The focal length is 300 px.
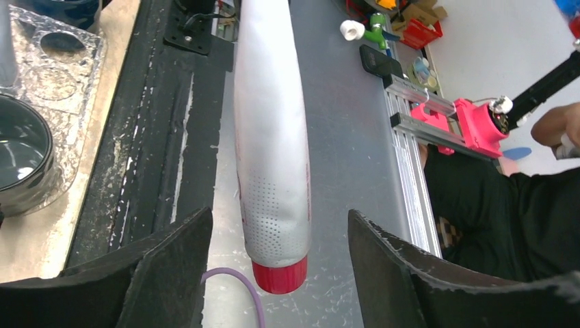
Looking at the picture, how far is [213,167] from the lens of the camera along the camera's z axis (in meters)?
0.414

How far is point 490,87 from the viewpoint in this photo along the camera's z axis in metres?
2.288

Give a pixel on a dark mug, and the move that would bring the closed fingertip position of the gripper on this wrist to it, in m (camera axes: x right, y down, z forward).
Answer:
[21,157], offset (-0.271, -0.032, 0.150)

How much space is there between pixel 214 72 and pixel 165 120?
0.122 m

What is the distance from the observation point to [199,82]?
0.455 m

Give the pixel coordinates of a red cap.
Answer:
[279, 275]

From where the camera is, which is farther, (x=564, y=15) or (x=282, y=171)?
(x=564, y=15)

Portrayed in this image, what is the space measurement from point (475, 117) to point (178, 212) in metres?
0.803

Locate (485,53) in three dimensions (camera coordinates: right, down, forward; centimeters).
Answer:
(154.5, -89.9, 234.9)

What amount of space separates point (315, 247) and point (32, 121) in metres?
0.369

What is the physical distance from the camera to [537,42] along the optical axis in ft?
6.783

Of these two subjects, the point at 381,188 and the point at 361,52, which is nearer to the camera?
the point at 381,188

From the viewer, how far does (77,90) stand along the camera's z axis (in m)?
0.359

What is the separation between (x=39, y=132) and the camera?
0.268m

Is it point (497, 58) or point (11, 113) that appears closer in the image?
point (11, 113)

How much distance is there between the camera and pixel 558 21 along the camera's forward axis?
1.991 m

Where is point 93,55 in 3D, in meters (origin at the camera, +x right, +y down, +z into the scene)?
(-0.222, -0.122, 0.323)

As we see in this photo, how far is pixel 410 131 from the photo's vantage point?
2.302ft

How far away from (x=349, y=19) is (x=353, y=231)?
2.472 feet
